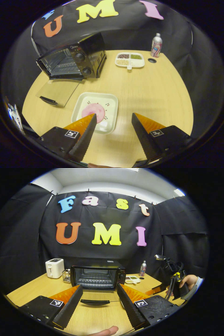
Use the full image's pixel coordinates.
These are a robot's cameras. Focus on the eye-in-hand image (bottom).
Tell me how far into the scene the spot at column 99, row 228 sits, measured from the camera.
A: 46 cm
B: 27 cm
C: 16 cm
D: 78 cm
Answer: D
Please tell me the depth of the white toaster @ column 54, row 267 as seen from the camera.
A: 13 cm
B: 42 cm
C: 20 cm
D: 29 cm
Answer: B
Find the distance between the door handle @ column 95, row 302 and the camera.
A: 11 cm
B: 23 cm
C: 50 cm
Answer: B
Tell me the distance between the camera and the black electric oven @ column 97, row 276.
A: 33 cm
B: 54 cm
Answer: B
